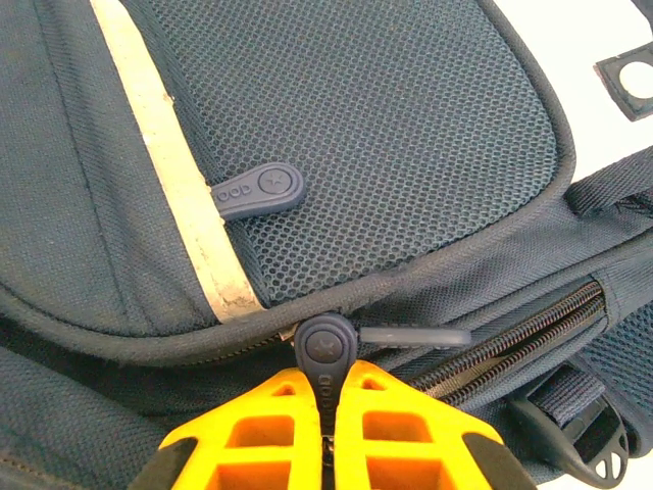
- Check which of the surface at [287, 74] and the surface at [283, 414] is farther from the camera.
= surface at [287, 74]
